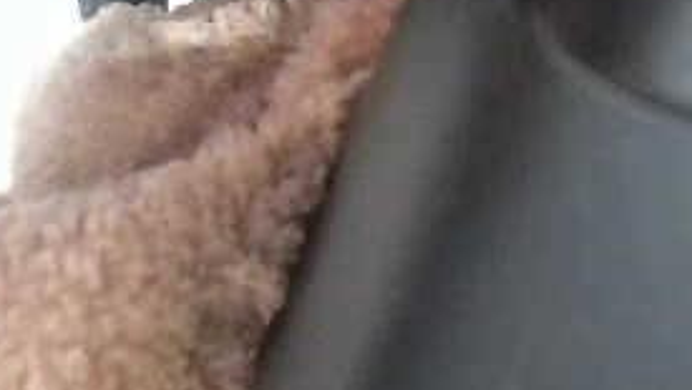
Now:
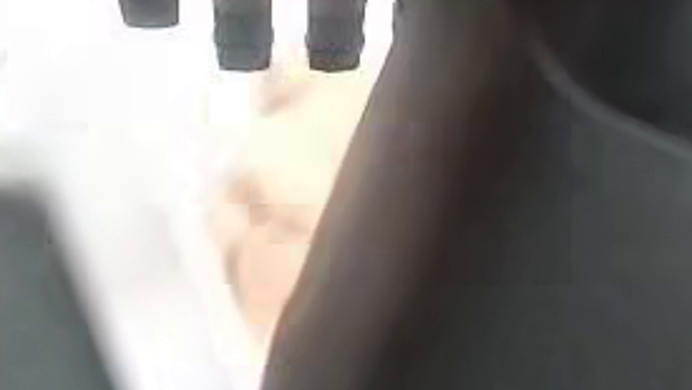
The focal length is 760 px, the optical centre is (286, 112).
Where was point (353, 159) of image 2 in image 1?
moved
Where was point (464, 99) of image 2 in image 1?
on the gripper
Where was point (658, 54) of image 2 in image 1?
on the gripper
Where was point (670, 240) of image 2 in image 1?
on the gripper
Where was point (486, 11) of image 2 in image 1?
on the gripper
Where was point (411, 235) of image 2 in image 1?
on the gripper
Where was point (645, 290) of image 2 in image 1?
on the gripper
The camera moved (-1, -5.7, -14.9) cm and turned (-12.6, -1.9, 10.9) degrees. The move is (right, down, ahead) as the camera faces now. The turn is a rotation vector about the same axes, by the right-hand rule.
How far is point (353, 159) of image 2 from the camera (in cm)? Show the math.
In image 1: it moved, so can't triangulate
Estimated depth ≈ 7.1 cm
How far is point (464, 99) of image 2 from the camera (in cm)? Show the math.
In image 1: it moves with the camera, so can't triangulate
Estimated depth ≈ 4.8 cm
